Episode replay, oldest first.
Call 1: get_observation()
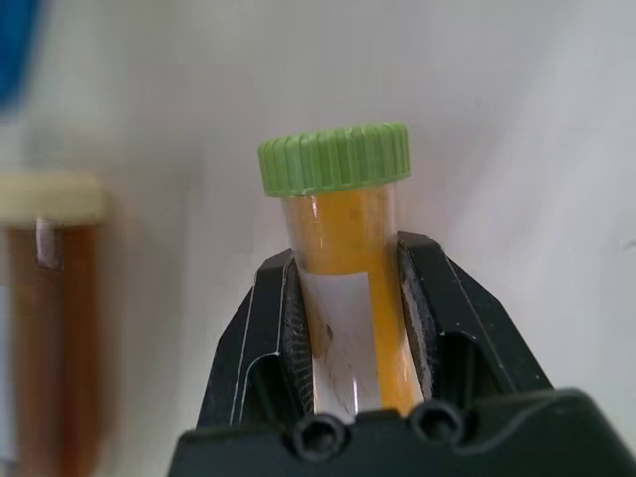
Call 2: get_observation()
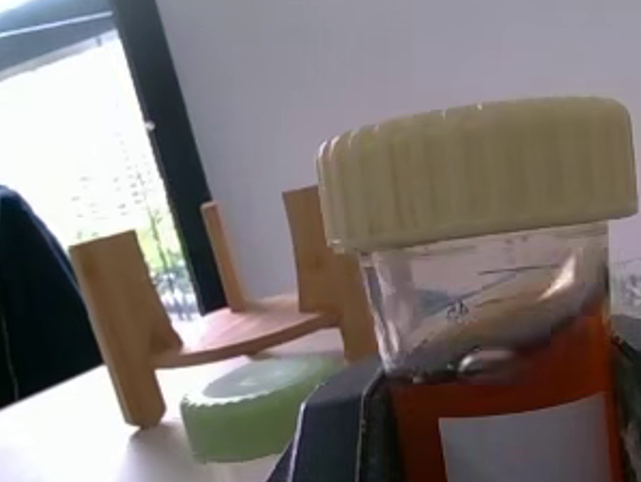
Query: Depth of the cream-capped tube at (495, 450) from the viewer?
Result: Close to 78 mm.
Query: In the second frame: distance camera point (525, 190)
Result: Its depth is about 75 mm.
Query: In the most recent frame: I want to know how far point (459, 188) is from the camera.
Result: 75 mm, roughly.
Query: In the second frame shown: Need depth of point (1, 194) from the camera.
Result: Somewhere near 1025 mm.
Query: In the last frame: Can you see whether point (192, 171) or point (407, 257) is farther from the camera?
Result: Point (192, 171).
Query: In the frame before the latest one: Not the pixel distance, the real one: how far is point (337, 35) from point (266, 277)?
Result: Close to 70 mm.
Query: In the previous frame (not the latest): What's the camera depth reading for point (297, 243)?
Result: Depth: 89 mm.
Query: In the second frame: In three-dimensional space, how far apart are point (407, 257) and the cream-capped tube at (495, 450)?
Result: Estimated: 20 mm.
